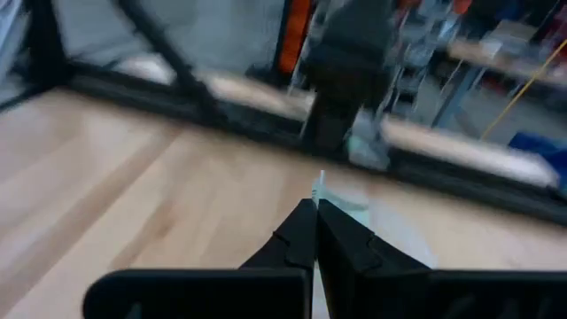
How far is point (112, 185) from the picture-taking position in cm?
26.4

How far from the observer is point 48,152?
281 mm

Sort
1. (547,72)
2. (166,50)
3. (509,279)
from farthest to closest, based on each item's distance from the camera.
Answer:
1. (547,72)
2. (166,50)
3. (509,279)

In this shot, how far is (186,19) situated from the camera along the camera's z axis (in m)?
2.77

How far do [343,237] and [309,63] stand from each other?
247 millimetres

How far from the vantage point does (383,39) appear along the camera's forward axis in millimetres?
273

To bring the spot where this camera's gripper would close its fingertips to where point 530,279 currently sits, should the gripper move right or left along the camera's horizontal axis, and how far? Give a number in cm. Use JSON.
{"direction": "right", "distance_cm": 1.9}

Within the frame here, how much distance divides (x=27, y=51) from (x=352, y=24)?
0.37m

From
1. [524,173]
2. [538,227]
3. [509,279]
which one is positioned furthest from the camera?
[524,173]

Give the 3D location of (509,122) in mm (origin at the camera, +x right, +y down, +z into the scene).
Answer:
(2079, -357, 2645)

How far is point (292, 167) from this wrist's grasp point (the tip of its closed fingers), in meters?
0.23

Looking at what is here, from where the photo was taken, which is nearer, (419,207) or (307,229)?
(307,229)

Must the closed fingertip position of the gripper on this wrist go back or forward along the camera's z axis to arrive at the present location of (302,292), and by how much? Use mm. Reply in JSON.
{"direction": "back", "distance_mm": 74}

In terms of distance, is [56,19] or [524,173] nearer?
[56,19]

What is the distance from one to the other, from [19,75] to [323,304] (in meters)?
0.42

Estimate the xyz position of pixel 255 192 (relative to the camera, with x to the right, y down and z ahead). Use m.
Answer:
(-0.031, 0.032, 0.295)

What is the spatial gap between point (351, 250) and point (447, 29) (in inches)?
75.94

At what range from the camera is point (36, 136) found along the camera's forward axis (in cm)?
29.6

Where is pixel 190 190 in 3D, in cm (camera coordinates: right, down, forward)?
(-9.3, 2.8, 27.9)

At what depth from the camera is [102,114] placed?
1.139ft

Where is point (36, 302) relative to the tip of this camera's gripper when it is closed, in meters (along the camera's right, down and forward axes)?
(-0.167, 0.070, 0.070)

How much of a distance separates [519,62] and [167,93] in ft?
6.58

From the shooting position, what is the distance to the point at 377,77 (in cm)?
28.3

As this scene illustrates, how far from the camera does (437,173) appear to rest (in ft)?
1.18

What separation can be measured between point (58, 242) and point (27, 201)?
0.06m

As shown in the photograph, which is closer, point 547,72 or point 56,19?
point 56,19

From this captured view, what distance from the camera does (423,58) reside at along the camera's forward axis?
5.716 ft
